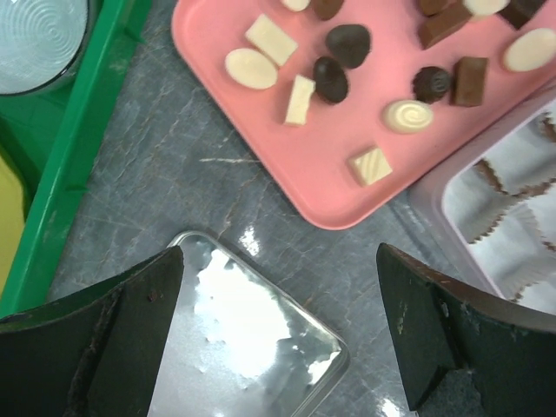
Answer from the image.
Operator: Locate the green tray @ 56,151 first; is the chocolate @ 348,41 on its left or right side in the image?
Robot: right
Operator: From the viewpoint of the camera, is the green tray @ 56,151 to the right or left of the pink tray @ 306,156?
Robot: left
Operator: Quick one: the chocolate @ 348,41 wider than 1.3 centimetres?
Robot: yes
Operator: vertically in the picture, does the chocolate @ 348,41 go down or up to reach the green tray @ 56,151?
Robot: down
